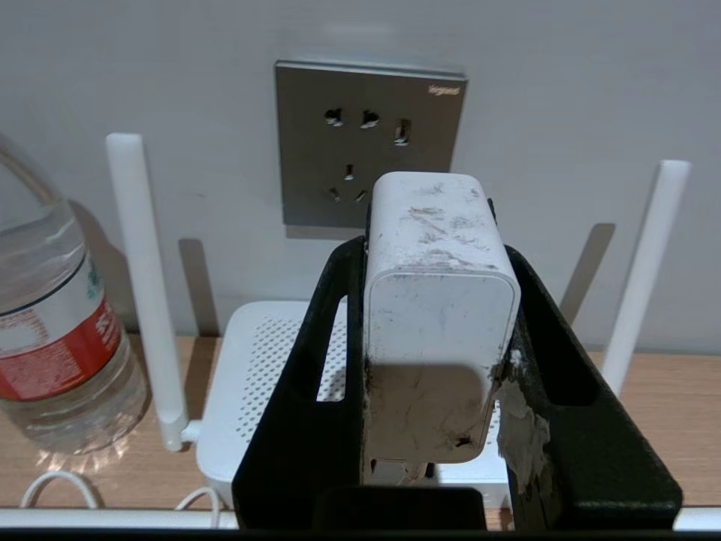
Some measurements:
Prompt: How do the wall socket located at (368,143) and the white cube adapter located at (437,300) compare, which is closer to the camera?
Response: white cube adapter

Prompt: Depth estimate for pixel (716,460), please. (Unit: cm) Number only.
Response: 29.6

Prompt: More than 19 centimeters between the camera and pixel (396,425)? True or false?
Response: False

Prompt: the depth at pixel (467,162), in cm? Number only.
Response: 25.6

